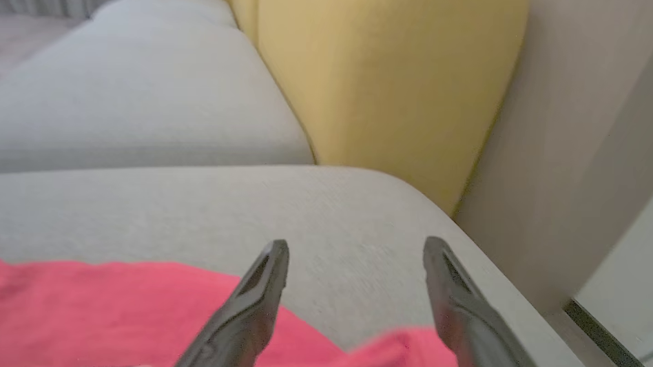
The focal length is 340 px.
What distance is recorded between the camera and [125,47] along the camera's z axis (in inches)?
33.12

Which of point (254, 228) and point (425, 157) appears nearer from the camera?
point (254, 228)

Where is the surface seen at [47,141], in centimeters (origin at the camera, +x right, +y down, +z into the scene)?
(-38.3, -5.7, 49.1)

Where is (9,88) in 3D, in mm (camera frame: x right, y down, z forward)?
(-517, -154, 587)

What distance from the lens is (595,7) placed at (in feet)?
1.570

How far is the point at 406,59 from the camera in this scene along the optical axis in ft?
1.707

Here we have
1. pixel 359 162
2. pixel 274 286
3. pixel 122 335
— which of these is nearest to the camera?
pixel 274 286

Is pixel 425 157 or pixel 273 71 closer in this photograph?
pixel 425 157

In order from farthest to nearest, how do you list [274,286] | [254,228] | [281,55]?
[281,55] → [254,228] → [274,286]

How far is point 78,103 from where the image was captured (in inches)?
22.05

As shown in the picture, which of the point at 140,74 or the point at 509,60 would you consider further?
the point at 140,74

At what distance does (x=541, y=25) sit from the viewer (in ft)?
1.850

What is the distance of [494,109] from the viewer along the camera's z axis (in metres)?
0.609

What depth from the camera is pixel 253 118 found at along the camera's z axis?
632 millimetres

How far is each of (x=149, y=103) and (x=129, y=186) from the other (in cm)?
28.6

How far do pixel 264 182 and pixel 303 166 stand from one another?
0.083 meters

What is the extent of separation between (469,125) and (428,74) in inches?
5.46

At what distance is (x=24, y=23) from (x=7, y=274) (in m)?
3.293

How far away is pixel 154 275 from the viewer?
232 mm

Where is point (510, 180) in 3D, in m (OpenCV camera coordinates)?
(0.347, -0.007, 0.619)

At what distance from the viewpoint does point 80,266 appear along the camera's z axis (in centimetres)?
23.1

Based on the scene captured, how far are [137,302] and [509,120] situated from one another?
0.646m

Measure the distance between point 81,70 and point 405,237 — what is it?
2.209ft
